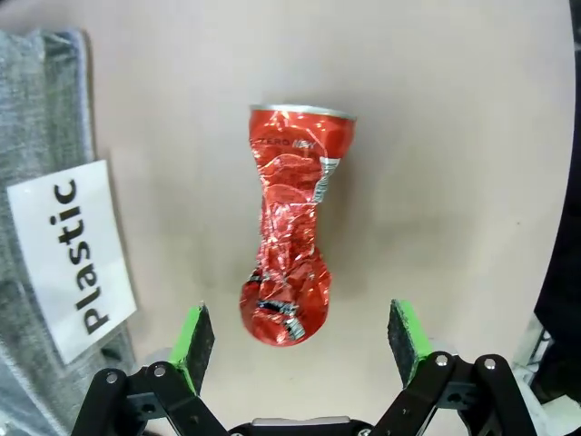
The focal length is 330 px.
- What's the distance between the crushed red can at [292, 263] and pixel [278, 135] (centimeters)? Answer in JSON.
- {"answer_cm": 5.9}
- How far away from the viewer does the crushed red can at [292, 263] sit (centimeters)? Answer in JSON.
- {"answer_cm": 15.4}
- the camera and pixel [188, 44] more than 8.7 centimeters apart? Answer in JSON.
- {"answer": true}
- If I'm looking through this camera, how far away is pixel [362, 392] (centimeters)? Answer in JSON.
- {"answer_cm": 24.2}
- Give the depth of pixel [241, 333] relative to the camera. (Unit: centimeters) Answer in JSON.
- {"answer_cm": 22.4}
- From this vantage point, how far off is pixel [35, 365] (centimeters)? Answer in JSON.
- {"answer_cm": 12.8}
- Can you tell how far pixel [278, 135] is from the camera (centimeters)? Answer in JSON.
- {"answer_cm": 13.6}
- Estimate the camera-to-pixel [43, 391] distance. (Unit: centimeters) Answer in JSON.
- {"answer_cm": 13.0}
